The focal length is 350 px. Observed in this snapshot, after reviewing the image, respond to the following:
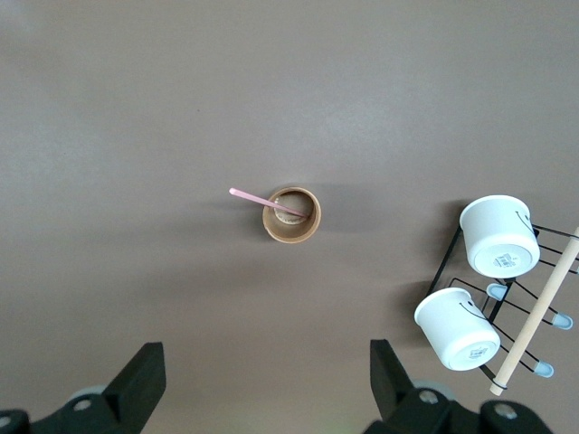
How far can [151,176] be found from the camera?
602 mm

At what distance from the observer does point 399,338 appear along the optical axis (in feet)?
2.116

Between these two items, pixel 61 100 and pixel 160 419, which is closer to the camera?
pixel 61 100

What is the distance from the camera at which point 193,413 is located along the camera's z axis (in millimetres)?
677

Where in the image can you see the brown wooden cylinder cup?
[291, 215]

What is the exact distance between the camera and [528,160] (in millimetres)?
588

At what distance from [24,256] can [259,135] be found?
1.571 ft

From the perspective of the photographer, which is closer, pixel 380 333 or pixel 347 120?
pixel 347 120

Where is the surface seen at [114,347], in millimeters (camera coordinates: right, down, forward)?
(-335, 244, 656)

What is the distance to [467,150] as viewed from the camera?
0.587 m

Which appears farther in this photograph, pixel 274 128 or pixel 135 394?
pixel 274 128

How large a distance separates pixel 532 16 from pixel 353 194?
1.302 feet

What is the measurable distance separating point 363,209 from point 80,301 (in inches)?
21.37

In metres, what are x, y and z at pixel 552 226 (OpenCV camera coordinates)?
(0.455, 0.014, 0.606)

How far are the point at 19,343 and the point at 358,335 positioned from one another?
25.17 inches

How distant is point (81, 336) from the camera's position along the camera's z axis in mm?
653

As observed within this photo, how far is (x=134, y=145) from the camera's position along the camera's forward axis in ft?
1.947

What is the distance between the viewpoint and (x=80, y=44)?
1.862ft

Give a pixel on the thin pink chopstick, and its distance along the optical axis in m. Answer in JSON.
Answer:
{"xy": [259, 201], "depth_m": 0.454}
